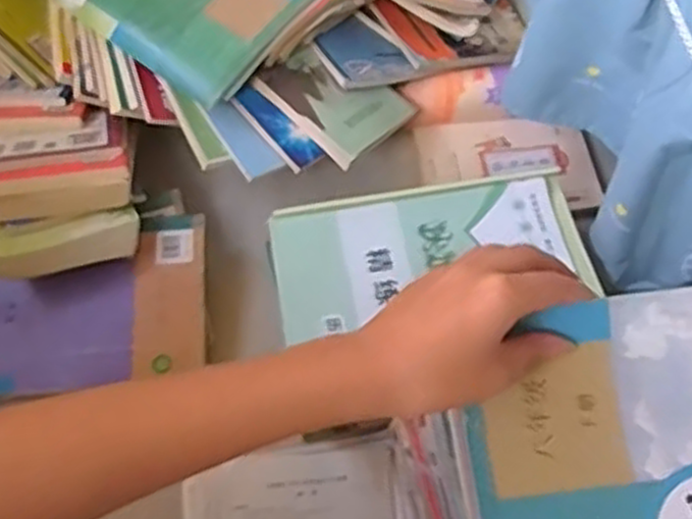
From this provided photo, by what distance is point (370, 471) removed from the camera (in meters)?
0.79

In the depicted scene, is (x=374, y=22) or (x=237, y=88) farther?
(x=374, y=22)

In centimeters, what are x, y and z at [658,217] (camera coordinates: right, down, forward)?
(28.0, -3.9, 72.2)

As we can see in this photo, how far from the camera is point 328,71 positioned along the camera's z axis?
92.6cm

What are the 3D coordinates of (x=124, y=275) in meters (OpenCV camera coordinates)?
(-0.237, 0.016, 0.862)

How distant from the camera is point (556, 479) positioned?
42.0cm

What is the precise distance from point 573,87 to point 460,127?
0.630 feet

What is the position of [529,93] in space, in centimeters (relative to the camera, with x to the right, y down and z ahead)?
(19.8, -18.0, 85.7)

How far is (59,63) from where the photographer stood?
0.92m

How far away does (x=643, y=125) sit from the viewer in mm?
691

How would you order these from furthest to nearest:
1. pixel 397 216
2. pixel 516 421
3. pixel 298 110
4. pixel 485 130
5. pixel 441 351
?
pixel 485 130 → pixel 298 110 → pixel 397 216 → pixel 516 421 → pixel 441 351

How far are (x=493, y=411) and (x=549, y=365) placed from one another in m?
0.04

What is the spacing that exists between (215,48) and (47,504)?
63.2 cm

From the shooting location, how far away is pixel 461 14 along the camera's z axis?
958 millimetres

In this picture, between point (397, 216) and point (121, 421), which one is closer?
point (121, 421)

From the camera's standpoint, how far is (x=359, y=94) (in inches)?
36.48

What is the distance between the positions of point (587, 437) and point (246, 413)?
186mm

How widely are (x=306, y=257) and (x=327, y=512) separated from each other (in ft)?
0.80

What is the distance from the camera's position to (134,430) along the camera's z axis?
33.0 cm

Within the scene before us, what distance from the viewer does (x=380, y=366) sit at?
1.201 ft

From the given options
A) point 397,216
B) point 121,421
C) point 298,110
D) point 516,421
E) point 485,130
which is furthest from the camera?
point 485,130

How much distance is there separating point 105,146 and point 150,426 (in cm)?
58.6
